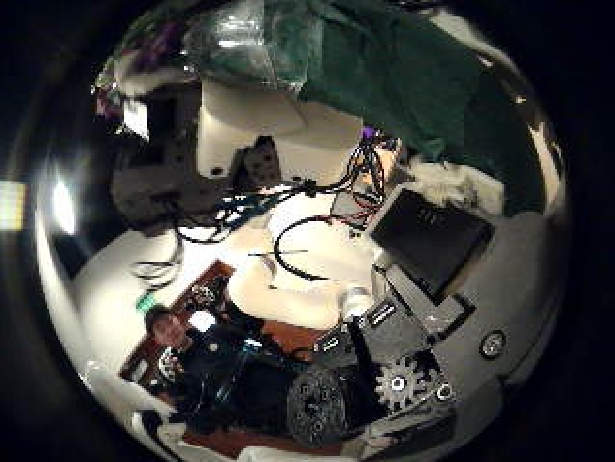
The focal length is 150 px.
In this picture, how far from the camera is point x=206, y=264? Answer: Around 1.51 meters.
What's the camera depth reading for point x=202, y=251? Answer: Around 1.60 meters.
Between point x=206, y=264 and point x=202, y=251, how far is it? Answer: Around 0.22 meters.
